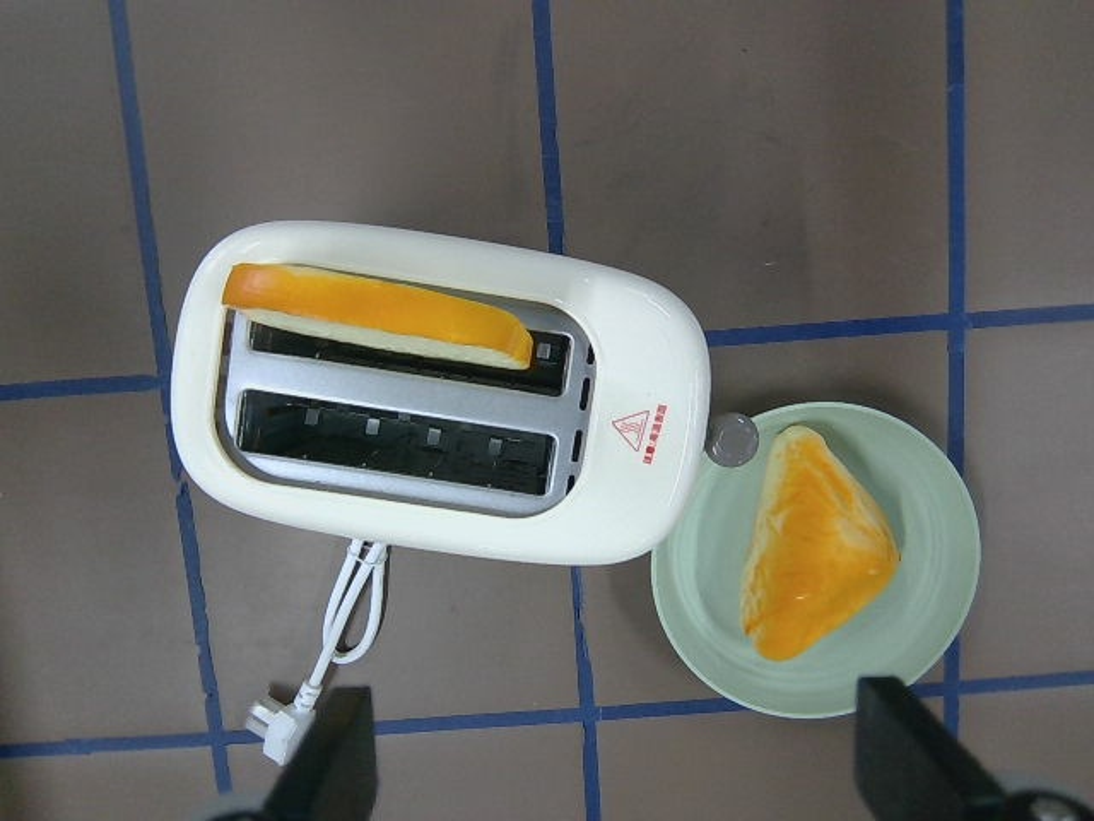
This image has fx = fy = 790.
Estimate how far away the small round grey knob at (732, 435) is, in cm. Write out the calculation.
Physical size ≈ 2.4 cm
Edges: (732, 413), (732, 467)
Size in the image = 467 - 413 = 54 px
Distance from the camera = focal length × physical size / size in the image = 790 × 2.4 / 54 = 35.1 cm
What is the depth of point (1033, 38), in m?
0.458
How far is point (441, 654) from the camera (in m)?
0.514
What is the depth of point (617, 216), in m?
0.473
